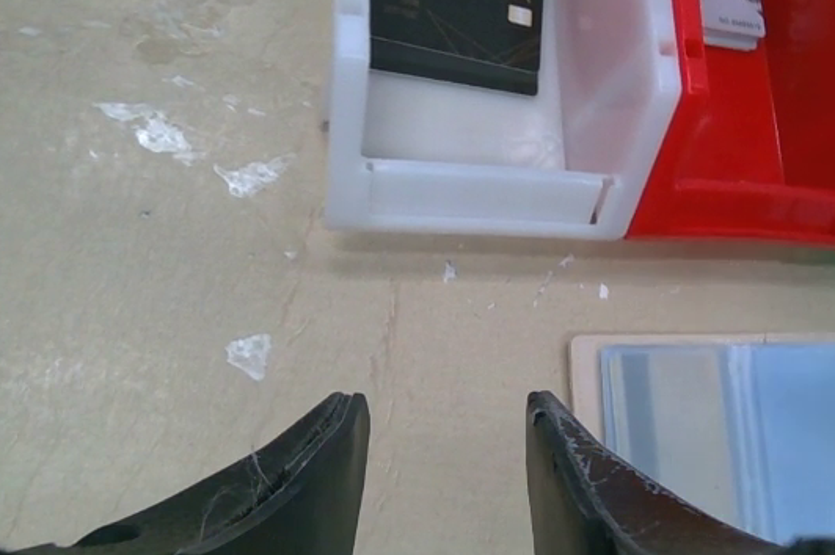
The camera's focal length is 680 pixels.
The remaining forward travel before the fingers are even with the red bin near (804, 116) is 203 millimeters.
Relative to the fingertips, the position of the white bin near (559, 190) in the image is higher.
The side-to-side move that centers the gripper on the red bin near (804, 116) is 166 millimeters right.
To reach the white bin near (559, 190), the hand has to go right.
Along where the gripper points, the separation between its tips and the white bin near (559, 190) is 119 millimeters.
